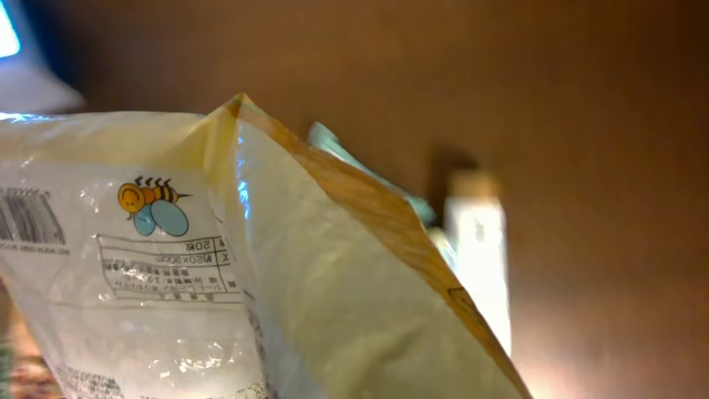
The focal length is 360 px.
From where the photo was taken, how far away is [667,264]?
0.368 metres

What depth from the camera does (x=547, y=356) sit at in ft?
1.184

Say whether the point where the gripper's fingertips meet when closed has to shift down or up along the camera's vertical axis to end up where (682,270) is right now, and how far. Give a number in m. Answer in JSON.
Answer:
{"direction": "down", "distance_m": 0.040}

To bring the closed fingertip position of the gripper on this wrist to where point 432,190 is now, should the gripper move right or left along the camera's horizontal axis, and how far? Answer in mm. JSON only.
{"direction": "right", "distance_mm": 84}

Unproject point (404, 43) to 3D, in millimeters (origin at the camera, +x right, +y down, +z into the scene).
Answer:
(57, -165, 384)

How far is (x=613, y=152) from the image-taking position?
376 millimetres

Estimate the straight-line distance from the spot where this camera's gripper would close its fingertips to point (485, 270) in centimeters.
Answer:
26.6

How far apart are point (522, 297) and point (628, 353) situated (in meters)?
0.121

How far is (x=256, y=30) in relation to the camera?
1.259 feet

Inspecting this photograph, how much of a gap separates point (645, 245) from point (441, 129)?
24.3 cm

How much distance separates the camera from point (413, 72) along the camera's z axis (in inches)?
15.01

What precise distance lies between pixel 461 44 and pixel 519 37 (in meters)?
0.064

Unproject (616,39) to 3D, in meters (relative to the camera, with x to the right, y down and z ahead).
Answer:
(0.288, -0.172, 0.386)

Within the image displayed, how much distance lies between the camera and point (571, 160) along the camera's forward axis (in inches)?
14.77

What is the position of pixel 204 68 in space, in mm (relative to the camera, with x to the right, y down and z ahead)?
(-156, -138, 380)

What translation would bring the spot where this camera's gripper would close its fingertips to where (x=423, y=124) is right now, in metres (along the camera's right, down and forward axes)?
(0.076, -0.112, 0.282)

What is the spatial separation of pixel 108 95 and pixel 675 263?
2.028 feet

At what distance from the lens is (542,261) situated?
1.205 feet

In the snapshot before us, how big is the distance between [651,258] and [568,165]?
0.419 feet

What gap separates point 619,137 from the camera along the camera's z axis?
377 millimetres

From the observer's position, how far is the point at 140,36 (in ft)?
1.253
